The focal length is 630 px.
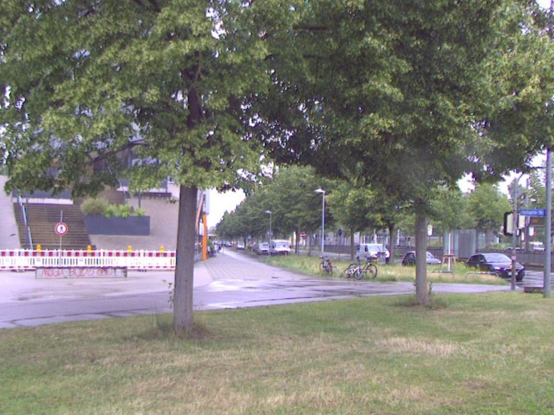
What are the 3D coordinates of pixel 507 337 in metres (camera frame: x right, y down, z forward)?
(3.72, 2.06, 10.79)

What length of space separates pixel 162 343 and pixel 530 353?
528 centimetres

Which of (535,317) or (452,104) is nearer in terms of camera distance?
(452,104)

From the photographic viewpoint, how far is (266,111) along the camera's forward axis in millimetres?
13459

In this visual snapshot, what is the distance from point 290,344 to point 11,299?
9093mm

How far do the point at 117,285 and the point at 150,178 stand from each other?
53.2ft

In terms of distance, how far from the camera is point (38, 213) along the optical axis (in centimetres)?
3898

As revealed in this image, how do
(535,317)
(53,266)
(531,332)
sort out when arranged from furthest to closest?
(53,266), (535,317), (531,332)

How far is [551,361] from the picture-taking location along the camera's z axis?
8.11 metres

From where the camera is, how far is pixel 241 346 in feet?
31.6

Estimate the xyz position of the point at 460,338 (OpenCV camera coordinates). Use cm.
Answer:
(301, 211, 1090)

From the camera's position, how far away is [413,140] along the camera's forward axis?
1078 cm

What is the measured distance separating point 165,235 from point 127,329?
28.6 meters

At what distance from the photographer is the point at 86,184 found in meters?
9.27

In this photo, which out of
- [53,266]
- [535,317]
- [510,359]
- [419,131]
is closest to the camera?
[510,359]

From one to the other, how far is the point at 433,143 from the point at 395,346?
3.04 meters

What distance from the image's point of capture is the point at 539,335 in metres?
10.9

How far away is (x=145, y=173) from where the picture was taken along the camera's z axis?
7.86 m

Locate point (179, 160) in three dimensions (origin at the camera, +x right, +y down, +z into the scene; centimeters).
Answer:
(-124, -57, 793)

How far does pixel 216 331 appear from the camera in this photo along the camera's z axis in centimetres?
1107

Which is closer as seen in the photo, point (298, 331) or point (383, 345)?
point (383, 345)

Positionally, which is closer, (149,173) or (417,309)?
(149,173)

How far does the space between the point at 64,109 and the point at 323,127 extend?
12.5 feet
